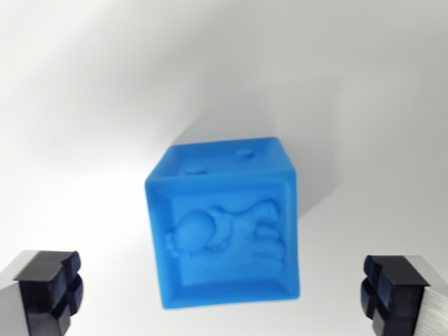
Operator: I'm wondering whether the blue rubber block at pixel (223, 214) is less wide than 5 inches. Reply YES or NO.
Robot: YES.
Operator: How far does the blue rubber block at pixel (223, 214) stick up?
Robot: About 2.0 inches.
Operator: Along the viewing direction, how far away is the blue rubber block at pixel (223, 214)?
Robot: About 5.1 inches.
